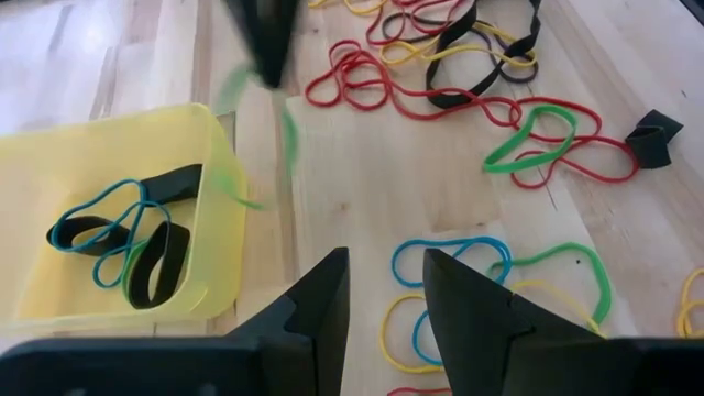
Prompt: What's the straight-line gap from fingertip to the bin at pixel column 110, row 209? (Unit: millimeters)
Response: Right now, the bin is 259 millimetres from the gripper tips.

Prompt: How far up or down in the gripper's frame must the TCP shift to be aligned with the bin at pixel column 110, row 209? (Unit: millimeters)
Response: The TCP, moving up or down in the gripper's own frame to center on the bin at pixel column 110, row 209, needs to go 44 millimetres down.

